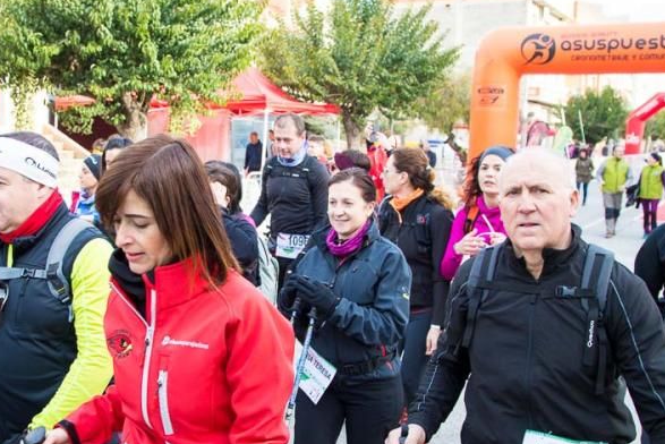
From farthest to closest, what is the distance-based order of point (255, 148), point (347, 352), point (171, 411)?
point (255, 148) → point (347, 352) → point (171, 411)

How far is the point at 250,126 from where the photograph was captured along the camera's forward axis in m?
23.9

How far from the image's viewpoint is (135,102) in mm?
15427

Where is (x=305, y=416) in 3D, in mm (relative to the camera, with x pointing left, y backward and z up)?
(126, -3472, -888)

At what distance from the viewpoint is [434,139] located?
33449 mm

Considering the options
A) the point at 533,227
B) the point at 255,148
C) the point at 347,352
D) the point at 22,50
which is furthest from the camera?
the point at 255,148

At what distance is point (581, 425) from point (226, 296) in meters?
1.17

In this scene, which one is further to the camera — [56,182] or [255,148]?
[255,148]

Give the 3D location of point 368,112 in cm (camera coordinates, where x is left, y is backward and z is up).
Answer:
(-116, -2573, 362)

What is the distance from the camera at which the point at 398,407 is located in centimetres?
354

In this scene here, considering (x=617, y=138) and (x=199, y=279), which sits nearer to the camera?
(x=199, y=279)

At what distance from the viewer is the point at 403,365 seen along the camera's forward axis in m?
4.92

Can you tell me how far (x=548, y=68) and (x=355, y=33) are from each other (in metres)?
10.6

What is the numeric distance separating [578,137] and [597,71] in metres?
47.6

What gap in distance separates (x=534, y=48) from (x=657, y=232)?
11791 millimetres

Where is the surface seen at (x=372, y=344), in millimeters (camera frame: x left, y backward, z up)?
(-171, -3389, -542)

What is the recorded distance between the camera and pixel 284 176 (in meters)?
6.41

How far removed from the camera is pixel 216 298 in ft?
6.23

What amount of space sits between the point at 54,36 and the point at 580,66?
9.83 metres

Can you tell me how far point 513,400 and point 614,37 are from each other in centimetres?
1333

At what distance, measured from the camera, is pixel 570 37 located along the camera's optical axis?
14743 millimetres

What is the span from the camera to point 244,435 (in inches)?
72.1

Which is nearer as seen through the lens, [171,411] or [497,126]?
[171,411]
